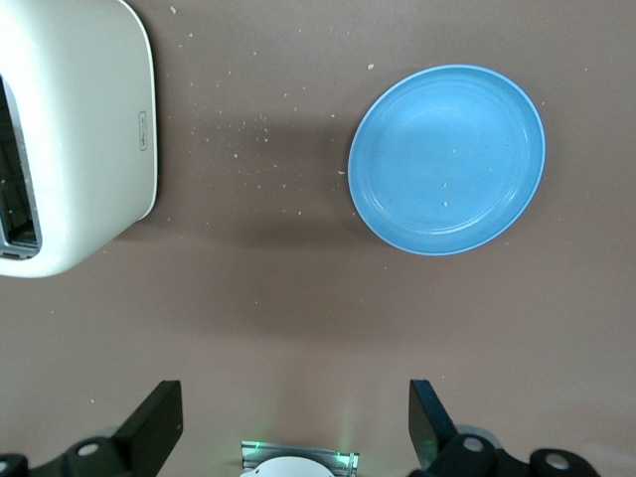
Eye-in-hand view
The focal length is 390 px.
* **width of the blue plate located at 447,158:** 197 millimetres
* **nearer the camera, the blue plate located at 447,158 or the white toaster located at 78,123:** the white toaster
* **the white toaster located at 78,123 to the blue plate located at 447,158 straight line:** 338 millimetres
